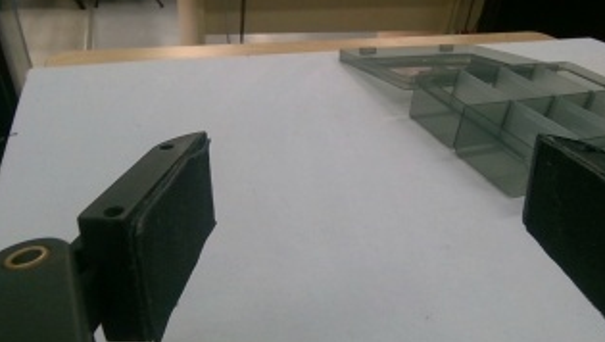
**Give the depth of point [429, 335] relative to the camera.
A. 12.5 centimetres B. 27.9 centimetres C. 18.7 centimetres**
C

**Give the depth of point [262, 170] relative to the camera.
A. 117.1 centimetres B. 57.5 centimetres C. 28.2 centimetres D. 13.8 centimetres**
C

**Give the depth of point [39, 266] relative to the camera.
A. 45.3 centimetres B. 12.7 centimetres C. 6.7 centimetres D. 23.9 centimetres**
C

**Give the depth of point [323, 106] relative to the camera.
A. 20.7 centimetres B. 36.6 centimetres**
B

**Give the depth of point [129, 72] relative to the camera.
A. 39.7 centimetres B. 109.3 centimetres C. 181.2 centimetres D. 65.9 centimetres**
A

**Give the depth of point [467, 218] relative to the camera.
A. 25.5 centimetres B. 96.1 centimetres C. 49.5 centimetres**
A

